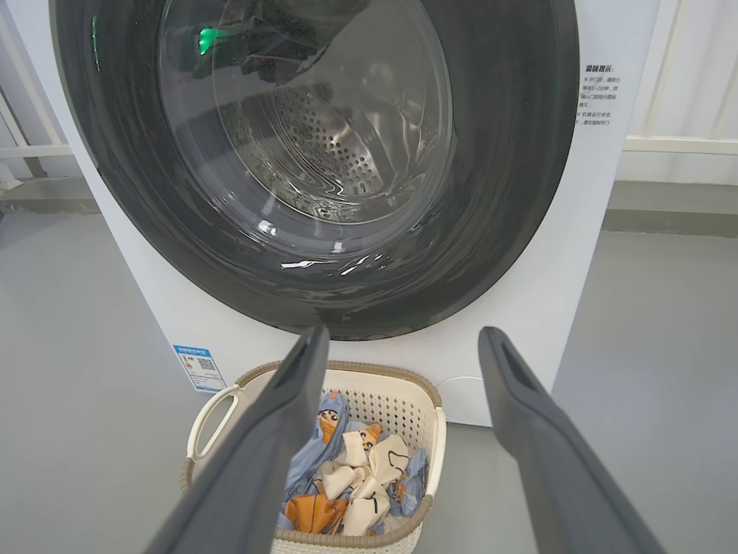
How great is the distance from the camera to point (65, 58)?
0.344 m

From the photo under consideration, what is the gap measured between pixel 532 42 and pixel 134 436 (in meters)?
0.742

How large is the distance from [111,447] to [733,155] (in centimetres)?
157.8

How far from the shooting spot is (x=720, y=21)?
0.813 m

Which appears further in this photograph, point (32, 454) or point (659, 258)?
point (659, 258)

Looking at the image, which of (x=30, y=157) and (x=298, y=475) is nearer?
(x=298, y=475)

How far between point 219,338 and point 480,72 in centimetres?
48.6

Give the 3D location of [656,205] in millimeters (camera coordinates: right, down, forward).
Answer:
(819, -205, 1016)

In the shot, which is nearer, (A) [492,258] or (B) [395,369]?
(A) [492,258]

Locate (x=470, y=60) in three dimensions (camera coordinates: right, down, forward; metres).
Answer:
(0.079, -0.168, 0.286)

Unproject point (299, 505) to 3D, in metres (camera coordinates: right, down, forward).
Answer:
(-0.075, 0.248, 0.410)

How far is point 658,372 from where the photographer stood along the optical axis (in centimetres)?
62.5

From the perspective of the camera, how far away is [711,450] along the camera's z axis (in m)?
0.499

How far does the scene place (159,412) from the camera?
2.144 ft

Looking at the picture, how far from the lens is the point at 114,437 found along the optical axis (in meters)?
0.616

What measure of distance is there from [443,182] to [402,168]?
0.069m

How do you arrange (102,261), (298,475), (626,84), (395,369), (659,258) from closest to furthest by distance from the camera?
1. (626,84)
2. (298,475)
3. (395,369)
4. (659,258)
5. (102,261)

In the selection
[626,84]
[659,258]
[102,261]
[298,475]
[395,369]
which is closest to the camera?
[626,84]

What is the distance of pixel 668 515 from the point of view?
440 mm

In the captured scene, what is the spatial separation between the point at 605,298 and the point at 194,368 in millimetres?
833

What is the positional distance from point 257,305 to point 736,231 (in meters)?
1.283

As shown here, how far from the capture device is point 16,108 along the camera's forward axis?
3.611ft

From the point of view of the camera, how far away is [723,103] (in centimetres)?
89.6
